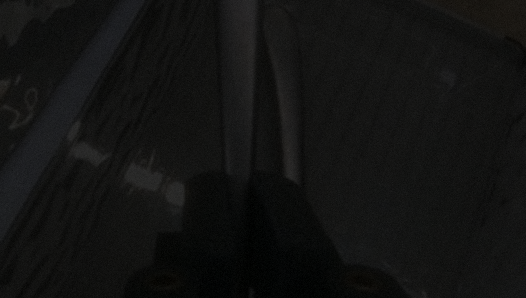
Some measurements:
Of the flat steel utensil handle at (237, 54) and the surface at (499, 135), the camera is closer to the flat steel utensil handle at (237, 54).
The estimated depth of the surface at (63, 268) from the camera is 15.6 centimetres.
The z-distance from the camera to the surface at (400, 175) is 21.3 centimetres.
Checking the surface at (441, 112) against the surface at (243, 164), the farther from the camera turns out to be the surface at (441, 112).
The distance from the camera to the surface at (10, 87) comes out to 15.6 centimetres.
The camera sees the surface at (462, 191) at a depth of 21.6 centimetres.
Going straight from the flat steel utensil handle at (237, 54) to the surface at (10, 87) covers 11.1 centimetres.
